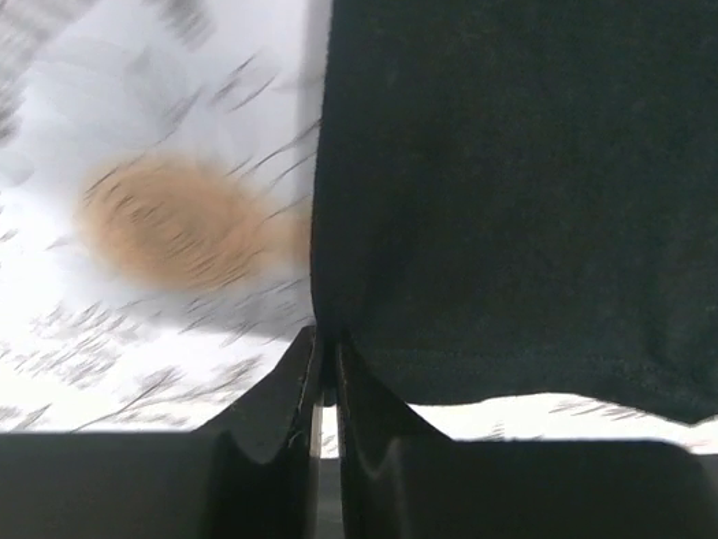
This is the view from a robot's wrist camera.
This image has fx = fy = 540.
Please compute the straight-line distance between the point at 555,166 and the point at 446,199. Measure in cm.
2.4 centimetres
Please compute the straight-line distance between the point at 6,3 and the point at 12,32. Measure in cm.
0.5 centimetres
Please compute the straight-line distance between the point at 364,209 and the point at 547,25. Measure in cm.
5.0 centimetres
Tell me how far into the scene the point at 547,25 sits, measured from the camera. Measure in cm.
9.4 centimetres
